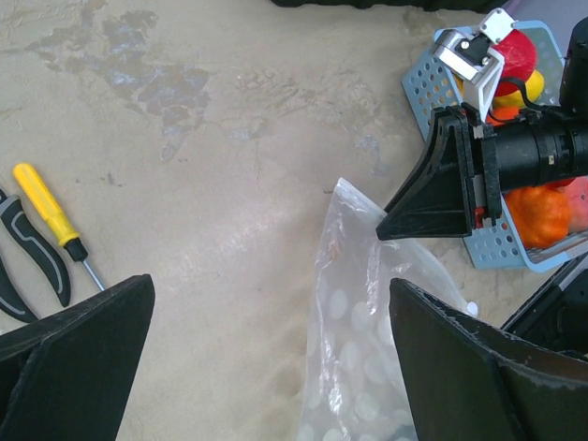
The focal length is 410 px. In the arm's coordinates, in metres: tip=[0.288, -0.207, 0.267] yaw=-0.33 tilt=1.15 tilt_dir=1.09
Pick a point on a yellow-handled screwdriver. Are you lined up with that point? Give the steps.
Yellow-handled screwdriver: at (23, 171)
Where the gripper would land if lowered vertically: (194, 317)
Offset right in the image ≈ -0.156 m
Offset up in the image ≈ 0.117 m
Image right, in the arm's axes = (cos(yaw), sin(yaw)) = (cos(-0.33), sin(-0.33)) = (0.946, -0.324)
Image up, in the arm's axes = (-sin(yaw), cos(yaw)) = (0.324, 0.946)
Move = offset right × image right + offset up × image up = -0.156 × (0.946, -0.324) + 0.117 × (0.324, 0.946) = (-0.110, 0.161) m
Goal = tip + move = (0.288, -0.207) + (-0.110, 0.161) = (0.178, -0.046) m
Distance to move = √((-0.110)² + 0.161²) = 0.195 m
Lined up (within 0.02 m)? 0.195 ≥ 0.02, so no
